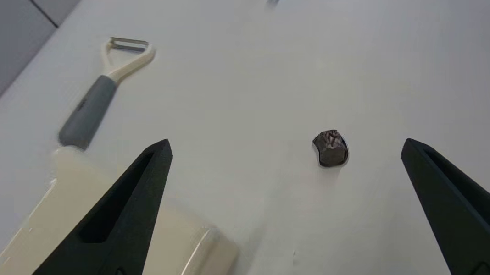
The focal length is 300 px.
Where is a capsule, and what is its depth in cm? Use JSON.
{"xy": [331, 148], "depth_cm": 25.0}
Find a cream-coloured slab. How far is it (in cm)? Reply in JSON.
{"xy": [175, 256], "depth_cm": 16.4}
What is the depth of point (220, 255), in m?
0.22
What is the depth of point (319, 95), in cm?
29.9
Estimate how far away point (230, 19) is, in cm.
35.1
